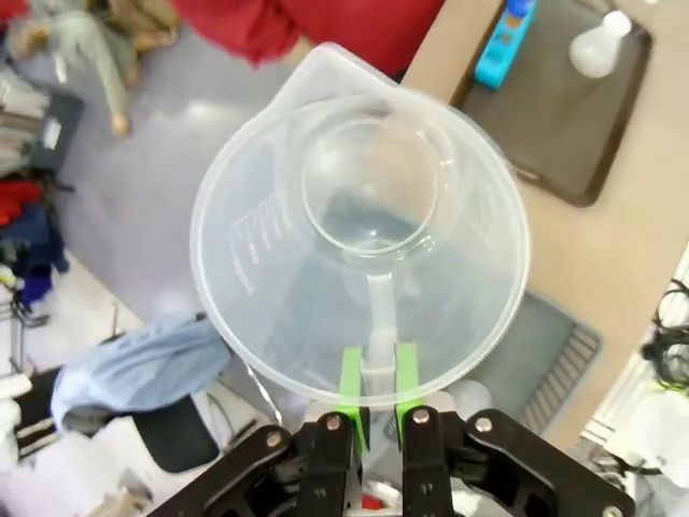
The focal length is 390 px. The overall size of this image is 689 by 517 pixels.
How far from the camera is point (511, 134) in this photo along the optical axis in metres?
0.584

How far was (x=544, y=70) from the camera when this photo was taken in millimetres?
552

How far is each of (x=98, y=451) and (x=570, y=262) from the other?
3325mm

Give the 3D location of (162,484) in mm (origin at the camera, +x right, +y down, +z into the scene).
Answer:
(-1286, 1523, 2207)

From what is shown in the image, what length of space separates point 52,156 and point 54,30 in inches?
38.70

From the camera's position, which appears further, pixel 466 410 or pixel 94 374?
pixel 94 374

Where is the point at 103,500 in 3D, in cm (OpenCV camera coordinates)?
(-213.1, 206.2, 250.1)

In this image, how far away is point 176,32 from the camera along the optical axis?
1.768m

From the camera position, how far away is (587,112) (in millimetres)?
540

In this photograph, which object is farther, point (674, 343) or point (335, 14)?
point (674, 343)

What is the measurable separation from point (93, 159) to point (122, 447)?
2.014 meters

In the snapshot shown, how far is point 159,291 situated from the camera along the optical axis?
198.8cm

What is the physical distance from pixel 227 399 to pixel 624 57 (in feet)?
6.924

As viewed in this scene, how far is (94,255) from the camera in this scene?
213.9 cm

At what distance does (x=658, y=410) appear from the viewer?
0.603 meters

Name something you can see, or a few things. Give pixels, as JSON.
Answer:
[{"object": "measuring beaker", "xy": [361, 231]}]

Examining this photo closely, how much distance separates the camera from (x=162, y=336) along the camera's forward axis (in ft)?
4.703

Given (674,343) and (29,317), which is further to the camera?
(29,317)
